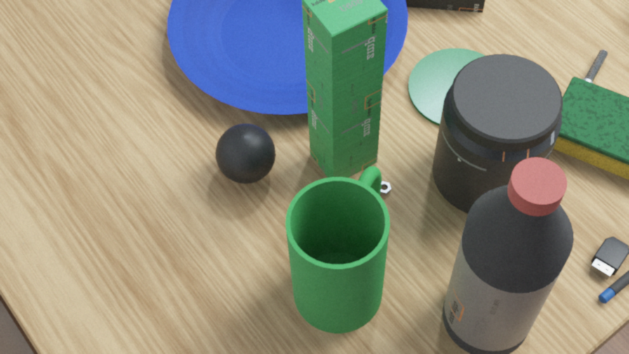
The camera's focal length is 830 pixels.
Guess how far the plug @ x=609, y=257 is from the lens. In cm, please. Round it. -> 63
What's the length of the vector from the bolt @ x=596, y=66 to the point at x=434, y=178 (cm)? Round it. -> 19
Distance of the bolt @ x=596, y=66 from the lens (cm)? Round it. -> 73
